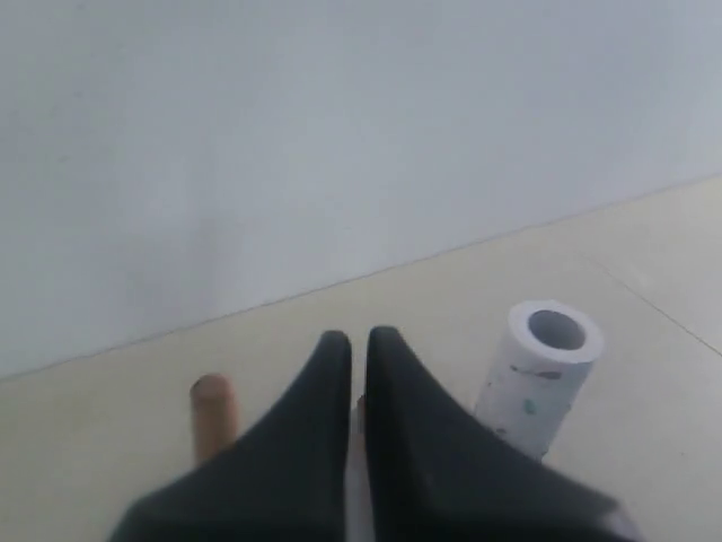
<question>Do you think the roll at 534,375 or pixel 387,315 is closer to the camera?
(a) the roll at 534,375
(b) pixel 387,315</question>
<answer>a</answer>
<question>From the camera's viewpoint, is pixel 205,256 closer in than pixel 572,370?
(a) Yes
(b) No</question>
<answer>b</answer>
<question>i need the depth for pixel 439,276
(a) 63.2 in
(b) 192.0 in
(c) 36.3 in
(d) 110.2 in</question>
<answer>c</answer>
